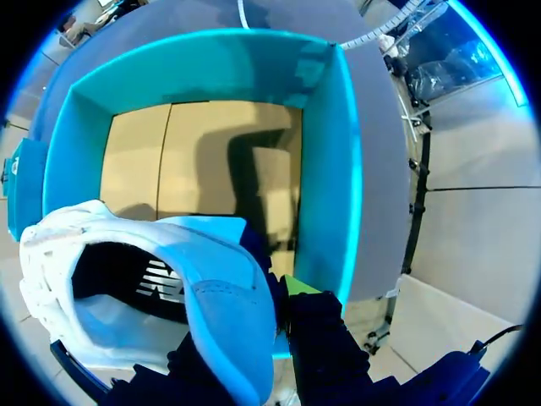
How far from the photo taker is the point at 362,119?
26.2cm

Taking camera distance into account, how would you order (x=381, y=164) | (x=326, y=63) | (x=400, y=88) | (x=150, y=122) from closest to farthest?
1. (x=326, y=63)
2. (x=150, y=122)
3. (x=381, y=164)
4. (x=400, y=88)

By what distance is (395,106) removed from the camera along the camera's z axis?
27.1 cm

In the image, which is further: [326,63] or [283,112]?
[283,112]

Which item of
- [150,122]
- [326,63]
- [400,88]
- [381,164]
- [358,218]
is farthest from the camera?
[400,88]

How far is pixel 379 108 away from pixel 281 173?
25.2 cm

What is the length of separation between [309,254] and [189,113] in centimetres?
26.5

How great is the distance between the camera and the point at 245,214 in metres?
0.244

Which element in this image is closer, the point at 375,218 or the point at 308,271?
the point at 308,271

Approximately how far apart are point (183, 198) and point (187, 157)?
0.195ft

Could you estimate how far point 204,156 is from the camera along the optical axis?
237 millimetres

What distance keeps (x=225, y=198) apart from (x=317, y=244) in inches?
5.39

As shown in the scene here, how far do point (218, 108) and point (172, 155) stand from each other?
100 mm

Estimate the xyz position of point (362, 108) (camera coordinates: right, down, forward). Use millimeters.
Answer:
(172, -181, 262)

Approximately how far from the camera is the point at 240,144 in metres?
0.241

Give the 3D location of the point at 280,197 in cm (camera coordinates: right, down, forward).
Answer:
(1.5, -1.3, 24.7)

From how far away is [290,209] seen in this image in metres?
0.249

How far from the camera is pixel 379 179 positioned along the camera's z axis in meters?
0.267

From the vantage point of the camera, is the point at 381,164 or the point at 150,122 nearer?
the point at 150,122

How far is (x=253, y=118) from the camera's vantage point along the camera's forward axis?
24.2 centimetres

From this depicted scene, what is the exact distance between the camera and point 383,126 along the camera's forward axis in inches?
10.49

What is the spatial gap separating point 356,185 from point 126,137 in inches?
13.55

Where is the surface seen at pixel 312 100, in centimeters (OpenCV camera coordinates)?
(5.7, -14.0, 20.0)
